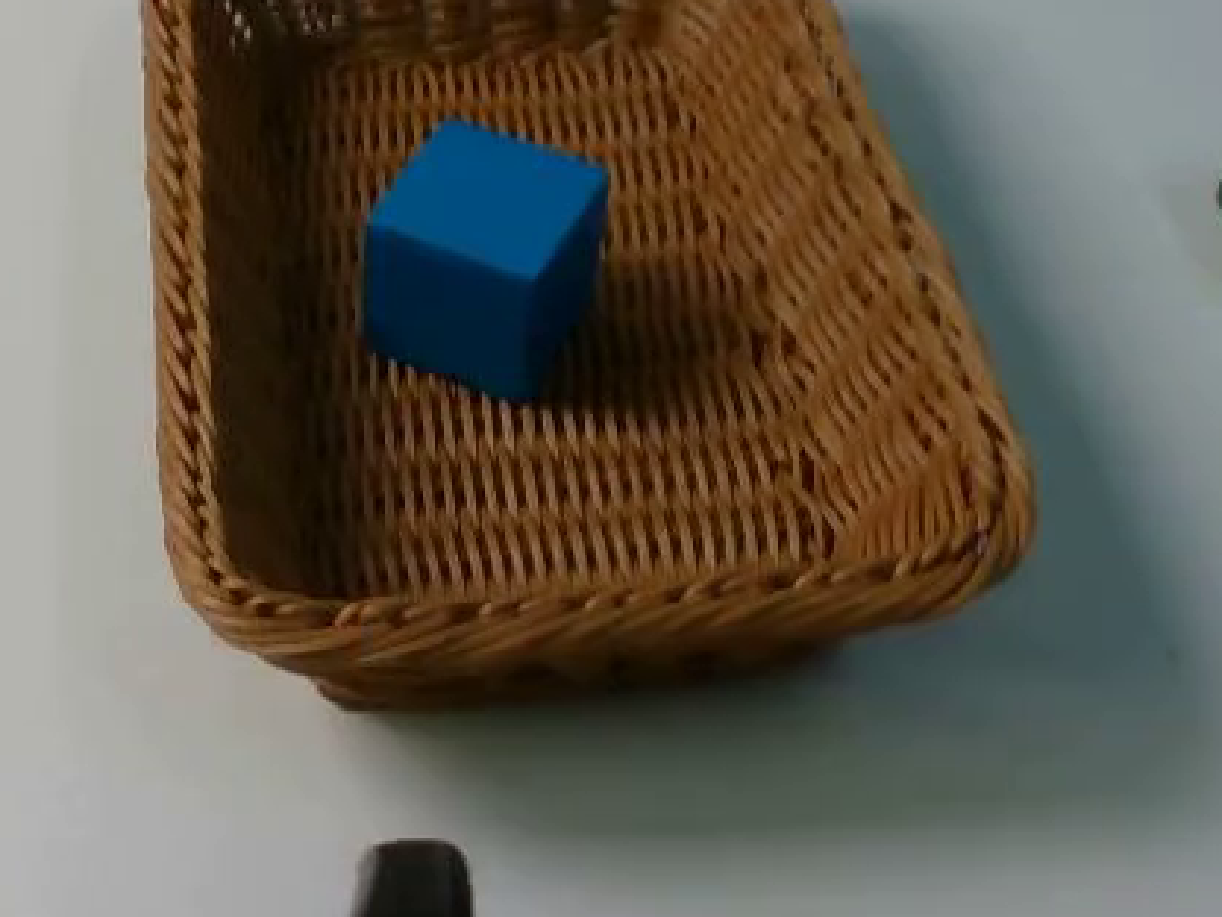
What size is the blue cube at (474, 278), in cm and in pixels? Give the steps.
True span ~ 6.8 cm
Edge pixels: (445, 373), (517, 140)
Span in the image = sqrt((517 - 445)**2 + (373 - 140)**2) = 244 px
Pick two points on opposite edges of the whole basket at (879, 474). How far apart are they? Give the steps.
True span ~ 20.1 cm
Edge pixels: (158, 305), (940, 248)
Span in the image = sqrt((940 - 158)**2 + (305 - 248)**2) = 784 px
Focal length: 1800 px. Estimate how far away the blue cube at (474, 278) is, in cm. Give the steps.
Depth = focal length * true span / span in the image = 1800 * 6.8 / 244 = 50.2 cm
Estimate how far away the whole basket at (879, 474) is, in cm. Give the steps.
Depth = focal length * true span / span in the image = 1800 * 20.1 / 784 = 46.1 cm
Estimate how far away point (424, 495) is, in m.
0.492
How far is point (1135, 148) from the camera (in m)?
0.587
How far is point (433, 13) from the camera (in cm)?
60.5
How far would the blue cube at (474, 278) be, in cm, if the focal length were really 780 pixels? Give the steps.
Depth = focal length * true span / span in the image = 780 * 6.8 / 244 = 21.7 cm
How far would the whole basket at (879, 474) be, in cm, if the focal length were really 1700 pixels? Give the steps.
Depth = focal length * true span / span in the image = 1700 * 20.1 / 784 = 43.6 cm
